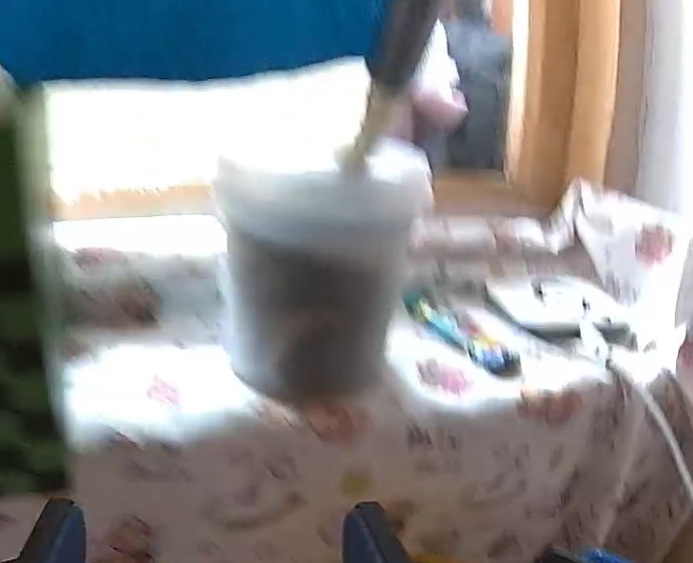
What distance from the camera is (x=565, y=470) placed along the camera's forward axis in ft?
1.042

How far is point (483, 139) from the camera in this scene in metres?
0.456

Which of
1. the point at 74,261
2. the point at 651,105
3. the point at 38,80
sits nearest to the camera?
the point at 38,80

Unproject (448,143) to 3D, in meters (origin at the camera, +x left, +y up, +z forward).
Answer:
(-0.090, 0.117, 0.480)

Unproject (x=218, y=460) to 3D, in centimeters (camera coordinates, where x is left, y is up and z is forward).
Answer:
(5.0, -7.2, 22.1)

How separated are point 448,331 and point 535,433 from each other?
7.4cm

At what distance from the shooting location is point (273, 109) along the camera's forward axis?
9.69 inches

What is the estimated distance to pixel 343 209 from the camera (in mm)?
216

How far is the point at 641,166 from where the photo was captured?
408mm

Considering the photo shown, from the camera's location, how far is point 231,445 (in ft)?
0.727

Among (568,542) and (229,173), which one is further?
(568,542)

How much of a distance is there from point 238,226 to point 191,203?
0.404ft

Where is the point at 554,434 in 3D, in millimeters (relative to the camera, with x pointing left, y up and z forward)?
(-116, -77, 293)

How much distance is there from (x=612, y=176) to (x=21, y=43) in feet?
1.289

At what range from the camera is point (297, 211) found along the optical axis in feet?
0.699

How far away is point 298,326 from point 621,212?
10.45 inches

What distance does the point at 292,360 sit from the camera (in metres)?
0.242

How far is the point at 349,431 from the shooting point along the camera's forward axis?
0.240m

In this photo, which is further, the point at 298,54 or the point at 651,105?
the point at 651,105

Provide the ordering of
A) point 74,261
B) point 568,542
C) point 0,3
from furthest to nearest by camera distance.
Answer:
point 568,542
point 74,261
point 0,3

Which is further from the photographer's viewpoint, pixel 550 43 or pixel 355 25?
pixel 550 43

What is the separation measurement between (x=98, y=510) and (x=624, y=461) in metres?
0.295

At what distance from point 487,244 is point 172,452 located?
0.251m
